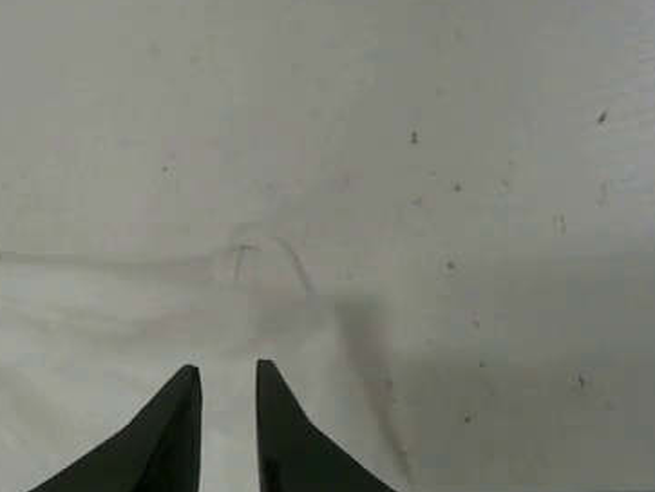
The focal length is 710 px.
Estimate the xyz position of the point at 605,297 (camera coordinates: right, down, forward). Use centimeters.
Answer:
(7.3, 1.4, 19.7)

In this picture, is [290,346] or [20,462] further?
[20,462]

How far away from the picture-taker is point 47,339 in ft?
1.028

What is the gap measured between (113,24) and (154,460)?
23.0 centimetres

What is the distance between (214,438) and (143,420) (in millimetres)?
168

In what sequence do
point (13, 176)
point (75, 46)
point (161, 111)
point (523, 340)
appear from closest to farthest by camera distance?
1. point (523, 340)
2. point (161, 111)
3. point (75, 46)
4. point (13, 176)

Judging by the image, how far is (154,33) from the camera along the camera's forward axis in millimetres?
269

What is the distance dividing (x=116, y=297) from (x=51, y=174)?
6.4 cm

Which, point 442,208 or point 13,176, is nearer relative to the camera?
point 442,208

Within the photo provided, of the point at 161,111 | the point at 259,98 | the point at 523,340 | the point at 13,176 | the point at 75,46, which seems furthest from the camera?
the point at 13,176

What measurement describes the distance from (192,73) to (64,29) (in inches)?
2.95

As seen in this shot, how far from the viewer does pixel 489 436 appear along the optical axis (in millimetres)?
214

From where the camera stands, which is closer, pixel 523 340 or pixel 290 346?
pixel 523 340

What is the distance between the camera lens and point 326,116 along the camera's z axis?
235mm

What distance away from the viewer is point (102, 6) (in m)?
0.282

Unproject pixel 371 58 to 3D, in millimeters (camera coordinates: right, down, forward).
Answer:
(13, -57, 226)

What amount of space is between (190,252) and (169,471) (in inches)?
7.03

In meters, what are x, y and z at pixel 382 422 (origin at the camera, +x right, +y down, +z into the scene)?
(0.018, 0.057, 0.232)

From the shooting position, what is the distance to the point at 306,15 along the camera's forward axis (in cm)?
23.6

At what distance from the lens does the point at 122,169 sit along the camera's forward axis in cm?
28.3

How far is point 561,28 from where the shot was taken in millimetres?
198

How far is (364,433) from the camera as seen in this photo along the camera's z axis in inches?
9.25
